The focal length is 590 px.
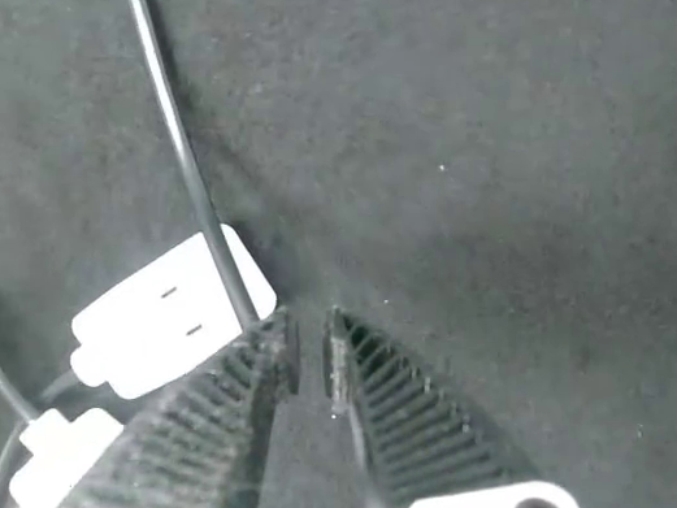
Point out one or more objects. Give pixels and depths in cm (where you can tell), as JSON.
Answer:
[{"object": "black cable", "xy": [177, 129]}, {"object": "socket", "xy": [164, 317], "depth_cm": 15.6}]

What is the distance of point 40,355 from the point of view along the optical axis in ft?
0.579

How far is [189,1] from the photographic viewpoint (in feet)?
0.555

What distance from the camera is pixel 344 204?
17.3cm

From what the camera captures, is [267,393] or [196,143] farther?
[196,143]

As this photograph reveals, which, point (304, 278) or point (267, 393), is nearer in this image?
point (267, 393)

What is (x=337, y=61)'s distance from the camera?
0.557 ft

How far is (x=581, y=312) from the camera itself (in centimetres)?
17.5

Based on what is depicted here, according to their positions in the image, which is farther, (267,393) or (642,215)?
(642,215)

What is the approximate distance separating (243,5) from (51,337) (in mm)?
112

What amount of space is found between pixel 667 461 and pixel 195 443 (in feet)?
0.502

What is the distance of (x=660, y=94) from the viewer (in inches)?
6.67

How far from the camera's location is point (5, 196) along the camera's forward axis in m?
0.174

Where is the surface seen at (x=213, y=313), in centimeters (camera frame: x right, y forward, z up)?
(-3.3, 15.6, -1.6)

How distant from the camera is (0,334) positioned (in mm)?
177

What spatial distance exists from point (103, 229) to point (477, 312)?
11.3 centimetres

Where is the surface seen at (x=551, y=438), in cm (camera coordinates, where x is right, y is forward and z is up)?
(6.4, 17.8, -5.5)
